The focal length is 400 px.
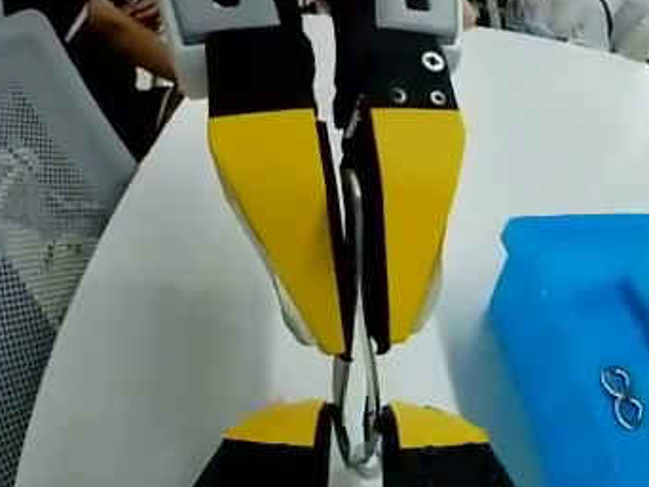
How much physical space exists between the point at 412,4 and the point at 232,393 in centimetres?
15.8

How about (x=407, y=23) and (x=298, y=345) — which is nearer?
(x=407, y=23)

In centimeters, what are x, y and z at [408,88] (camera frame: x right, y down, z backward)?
(1.8, -3.3, -7.9)

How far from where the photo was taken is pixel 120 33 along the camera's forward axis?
25.01 inches

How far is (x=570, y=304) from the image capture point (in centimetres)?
19.0

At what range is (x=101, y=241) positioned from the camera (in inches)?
9.00

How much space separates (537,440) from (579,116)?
40.0 centimetres

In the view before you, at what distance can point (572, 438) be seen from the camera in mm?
111

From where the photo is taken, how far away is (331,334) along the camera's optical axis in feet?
0.240

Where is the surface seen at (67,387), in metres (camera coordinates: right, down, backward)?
(-0.124, 0.070, -0.156)

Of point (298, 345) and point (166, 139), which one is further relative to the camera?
point (166, 139)

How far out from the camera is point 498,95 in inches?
16.09

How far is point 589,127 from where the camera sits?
36.5cm

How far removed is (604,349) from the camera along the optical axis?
166 mm

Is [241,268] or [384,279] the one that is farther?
[241,268]

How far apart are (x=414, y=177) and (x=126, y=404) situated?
15.7 centimetres

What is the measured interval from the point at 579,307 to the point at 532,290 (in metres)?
0.075
